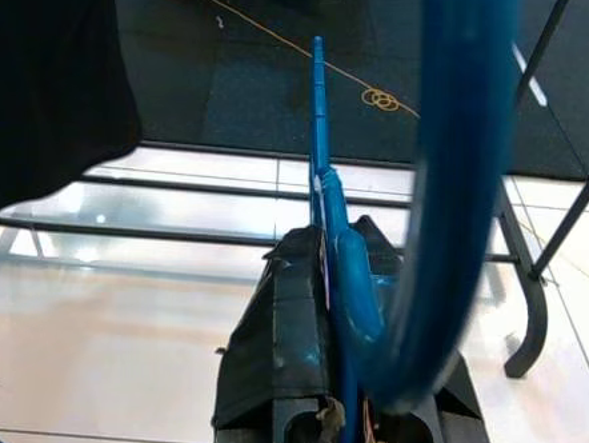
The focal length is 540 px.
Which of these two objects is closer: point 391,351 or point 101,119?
point 391,351

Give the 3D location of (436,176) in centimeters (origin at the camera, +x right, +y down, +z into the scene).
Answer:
(1.4, -0.5, 5.5)

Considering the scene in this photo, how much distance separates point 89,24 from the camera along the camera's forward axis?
2.089 ft

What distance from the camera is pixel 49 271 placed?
0.92 meters

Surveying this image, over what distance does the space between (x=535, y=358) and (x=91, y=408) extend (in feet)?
2.17

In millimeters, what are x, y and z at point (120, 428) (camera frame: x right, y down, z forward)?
(-244, 289, 767)

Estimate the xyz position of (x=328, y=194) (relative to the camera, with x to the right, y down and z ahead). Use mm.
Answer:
(6, -5, 95)

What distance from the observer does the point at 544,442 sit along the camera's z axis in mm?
834

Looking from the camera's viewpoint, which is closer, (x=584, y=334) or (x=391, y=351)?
(x=391, y=351)

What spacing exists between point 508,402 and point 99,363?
62.9 centimetres

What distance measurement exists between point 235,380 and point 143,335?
839 millimetres

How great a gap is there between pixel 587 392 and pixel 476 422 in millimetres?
966

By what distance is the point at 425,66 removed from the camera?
0.183 ft

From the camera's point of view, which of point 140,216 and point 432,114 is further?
point 140,216

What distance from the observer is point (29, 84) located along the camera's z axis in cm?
64.0

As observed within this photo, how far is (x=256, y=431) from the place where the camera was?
65mm

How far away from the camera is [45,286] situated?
0.90 metres

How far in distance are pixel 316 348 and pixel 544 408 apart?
92.6 centimetres

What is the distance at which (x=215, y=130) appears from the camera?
1.19m

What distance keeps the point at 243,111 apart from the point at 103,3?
0.62 metres

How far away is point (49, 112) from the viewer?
26.92 inches
